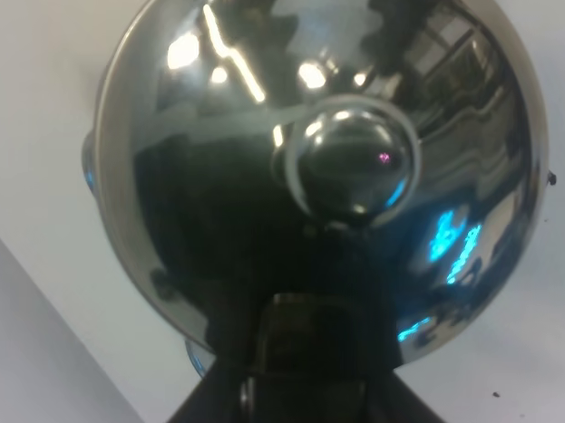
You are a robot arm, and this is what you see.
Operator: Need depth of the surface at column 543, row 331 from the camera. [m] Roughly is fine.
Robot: The camera is 0.22 m from the surface at column 543, row 331.
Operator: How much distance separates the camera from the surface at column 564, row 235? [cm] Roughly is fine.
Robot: About 20 cm.
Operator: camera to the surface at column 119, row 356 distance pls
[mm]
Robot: Its depth is about 377 mm.
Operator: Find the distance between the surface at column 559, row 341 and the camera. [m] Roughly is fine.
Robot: 0.22 m from the camera.
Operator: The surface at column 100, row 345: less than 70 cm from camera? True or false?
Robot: true
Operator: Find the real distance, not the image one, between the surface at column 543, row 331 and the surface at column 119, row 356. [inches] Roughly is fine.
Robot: About 11 in, straight-line.
